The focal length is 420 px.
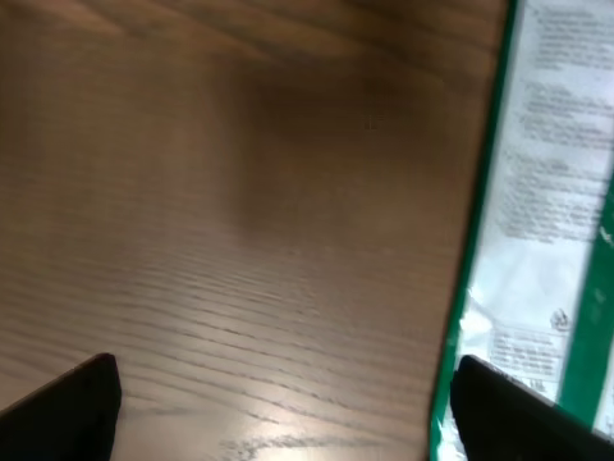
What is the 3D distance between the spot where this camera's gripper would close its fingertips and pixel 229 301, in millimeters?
115

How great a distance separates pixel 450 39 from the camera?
202 millimetres

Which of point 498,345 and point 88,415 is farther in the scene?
point 498,345

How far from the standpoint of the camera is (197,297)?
0.205 meters

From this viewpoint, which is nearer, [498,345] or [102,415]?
[102,415]

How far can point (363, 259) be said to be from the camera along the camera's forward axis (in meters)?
0.207

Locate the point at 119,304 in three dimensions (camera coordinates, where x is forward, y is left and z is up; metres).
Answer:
(0.203, 0.095, -0.037)

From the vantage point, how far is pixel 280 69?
0.199m

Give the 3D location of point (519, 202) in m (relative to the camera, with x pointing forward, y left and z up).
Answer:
(0.198, -0.098, 0.013)

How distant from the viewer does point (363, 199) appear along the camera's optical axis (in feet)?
0.672

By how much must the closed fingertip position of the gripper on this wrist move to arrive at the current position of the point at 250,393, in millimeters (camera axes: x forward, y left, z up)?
(114, 22, -49)

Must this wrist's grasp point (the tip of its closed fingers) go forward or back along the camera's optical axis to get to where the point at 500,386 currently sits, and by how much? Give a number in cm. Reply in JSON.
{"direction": "back", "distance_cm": 1.7}

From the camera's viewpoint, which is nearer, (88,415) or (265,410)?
(88,415)

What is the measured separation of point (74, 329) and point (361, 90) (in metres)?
0.186

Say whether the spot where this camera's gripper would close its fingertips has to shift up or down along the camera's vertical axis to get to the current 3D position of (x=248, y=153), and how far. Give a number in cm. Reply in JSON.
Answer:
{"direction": "up", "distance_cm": 7.2}

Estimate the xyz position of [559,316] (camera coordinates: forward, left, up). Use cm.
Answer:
(20.0, -11.8, -4.0)

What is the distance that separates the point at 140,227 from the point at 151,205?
0.012 m

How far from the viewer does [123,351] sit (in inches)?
8.07

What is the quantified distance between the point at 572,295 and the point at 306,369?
13.0cm

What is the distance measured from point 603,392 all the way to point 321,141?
178 mm

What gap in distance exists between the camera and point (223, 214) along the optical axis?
20.3 centimetres

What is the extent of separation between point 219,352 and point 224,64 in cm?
14.2

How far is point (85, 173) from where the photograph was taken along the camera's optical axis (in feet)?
0.651

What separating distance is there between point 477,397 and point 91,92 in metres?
0.205

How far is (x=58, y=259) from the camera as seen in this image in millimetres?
201
